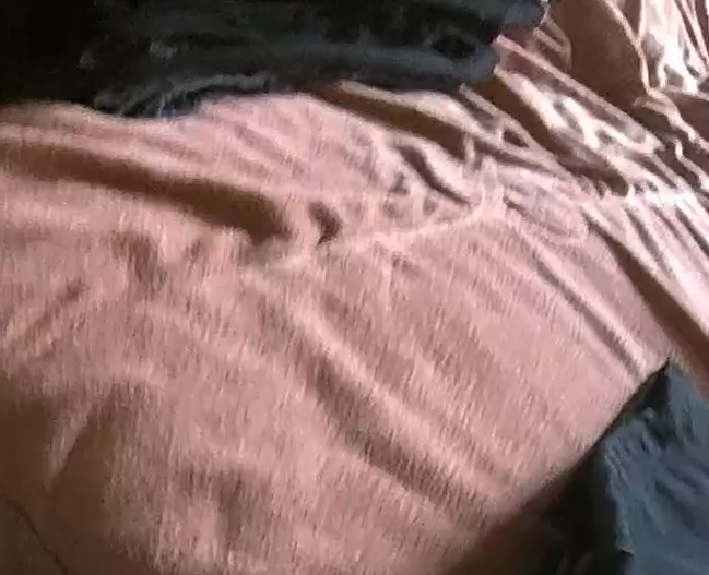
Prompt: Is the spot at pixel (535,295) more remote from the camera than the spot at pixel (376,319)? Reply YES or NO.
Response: YES

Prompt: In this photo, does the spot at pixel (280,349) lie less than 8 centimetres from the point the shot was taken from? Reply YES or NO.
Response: NO

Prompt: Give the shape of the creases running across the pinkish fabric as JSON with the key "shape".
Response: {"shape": "long, uneven ridges"}

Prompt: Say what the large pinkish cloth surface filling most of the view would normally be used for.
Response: covering a bed or furniture

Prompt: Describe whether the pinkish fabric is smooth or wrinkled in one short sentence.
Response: The pinkish fabric is wrinkled, with many creases and folds.

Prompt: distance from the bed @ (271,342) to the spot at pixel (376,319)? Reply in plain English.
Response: The spot at pixel (376,319) lies at a distance from the bed @ (271,342) of about 3.9 centimetres.

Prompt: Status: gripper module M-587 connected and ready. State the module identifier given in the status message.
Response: M-587

